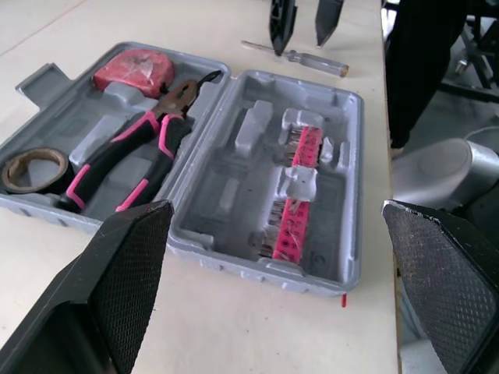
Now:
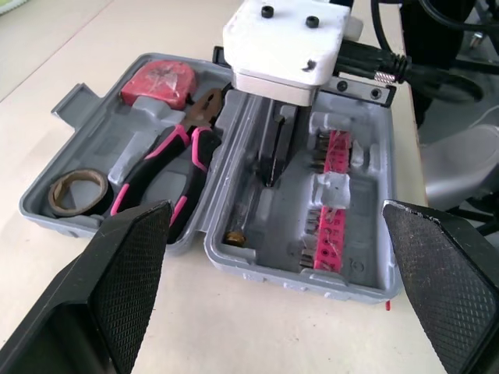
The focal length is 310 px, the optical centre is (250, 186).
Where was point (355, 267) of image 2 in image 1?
[316, 260]
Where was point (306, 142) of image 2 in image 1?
[277, 136]
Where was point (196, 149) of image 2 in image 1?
[163, 135]
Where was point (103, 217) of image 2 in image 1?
[59, 197]
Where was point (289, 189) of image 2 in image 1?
[256, 181]
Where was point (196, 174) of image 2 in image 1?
[161, 159]
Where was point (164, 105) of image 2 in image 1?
[137, 92]
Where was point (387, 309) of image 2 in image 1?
[343, 303]
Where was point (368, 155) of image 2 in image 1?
[338, 152]
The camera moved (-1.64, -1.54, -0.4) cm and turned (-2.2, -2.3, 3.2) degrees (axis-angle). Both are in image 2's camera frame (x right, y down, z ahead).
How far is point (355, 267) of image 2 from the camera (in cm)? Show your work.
In image 1: (316, 260)
Lens distortion: small
With the camera's turn undone = (316, 260) rotated by (2.2, 2.3, -3.2) degrees = (332, 244)
Disparity in x = 332 - 355 = -23 px
Pixels from centre = 332 - 250 = 82 px
Depth = (focal length * move right - pixels from centre * move ahead) / disparity = (310 * (-1.64) - 82 * (-0.4)) / (-23) = (-508.4 - (-32.8)) / (-23) = -475.6 / (-23) = 20.7 cm
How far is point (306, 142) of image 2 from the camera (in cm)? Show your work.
In image 1: (277, 136)
Lens distortion: small
With the camera's turn undone = (277, 136) rotated by (2.2, 2.3, -3.2) degrees = (287, 122)
Disparity in y = 122 - 142 = -20 px
Pixels from centre = 122 - 186 = -64 px
Depth = (focal length * move down - pixels from centre * move ahead) / disparity = (310 * (-1.54) - (-64) * (-0.4)) / (-20) = (-477.4 - 25.6) / (-20) = -503 / (-20) = 25.1 cm
